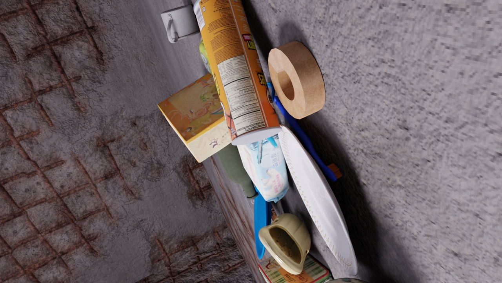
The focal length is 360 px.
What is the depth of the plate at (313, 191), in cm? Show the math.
Edges: (282, 125), (356, 273)
True size across the view ≈ 24.9 cm
Size in the image = √((356 − 282)² + (273 − 125)²) = 165 px
Depth = focal length × true size ÷ size in the image = 360 × 24.9 ÷ 165 = 54.3 cm
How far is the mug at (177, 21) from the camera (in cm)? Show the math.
Edges: (165, 28), (196, 19)
True size across the view ≈ 8.0 cm
Size in the image = √((196 − 165)² + (28 − 19)²) = 32 px
Depth = focal length × true size ÷ size in the image = 360 × 8.0 ÷ 32 = 90.0 cm
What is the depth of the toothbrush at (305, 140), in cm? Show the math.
Edges: (273, 98), (340, 177)
True size across the view ≈ 15.1 cm
Size in the image = √((340 − 273)² + (177 − 98)²) = 104 px
Depth = focal length × true size ÷ size in the image = 360 × 15.1 ÷ 104 = 52.3 cm
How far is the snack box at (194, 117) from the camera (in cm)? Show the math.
Edges: (182, 88), (220, 150)
True size across the view ≈ 15.7 cm
Size in the image = √((220 − 182)² + (150 − 88)²) = 73 px
Depth = focal length × true size ÷ size in the image = 360 × 15.7 ÷ 73 = 77.4 cm
